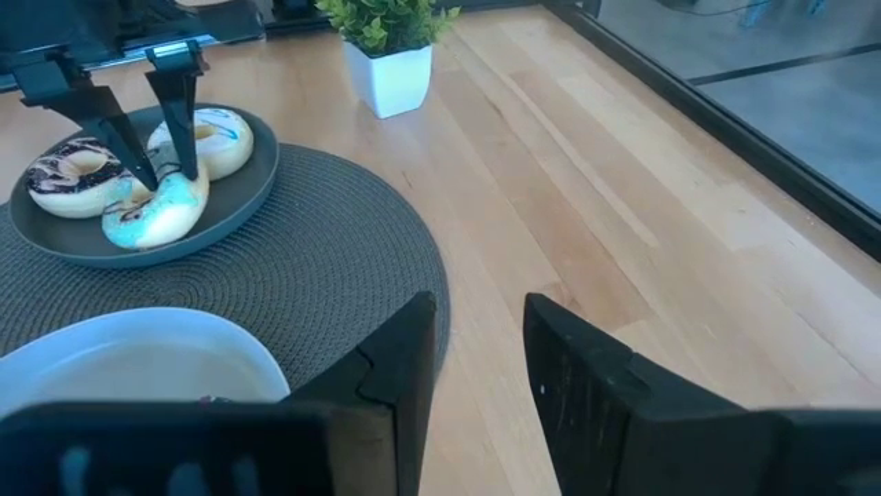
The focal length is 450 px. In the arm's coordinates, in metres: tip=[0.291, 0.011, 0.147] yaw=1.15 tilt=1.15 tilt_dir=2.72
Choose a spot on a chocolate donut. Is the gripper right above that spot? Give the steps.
Chocolate donut: pixel (66, 172)
Going straight down, the gripper lands: below the image
Error right in the image ~ -0.299 m
Error up in the image ~ 0.220 m
Image right, in the arm's axes = (cos(yaw), sin(yaw)) = (cos(1.15), sin(1.15)) = (0.408, 0.913)
Image up, in the arm's axes = (-sin(yaw), cos(yaw)) = (-0.913, 0.408)
Move = error right * image right + error up * image up = -0.299 * (0.408, 0.913) + 0.220 * (-0.913, 0.408) = (-0.323, -0.183) m
Target = tip + move = (0.291, 0.011) + (-0.323, -0.183) = (-0.032, -0.172) m
Distance to move = sqrt((-0.323)**2 + (-0.183)**2) = 0.371 m
Lined up (within 0.02 m)? 0.371 >= 0.02, so no
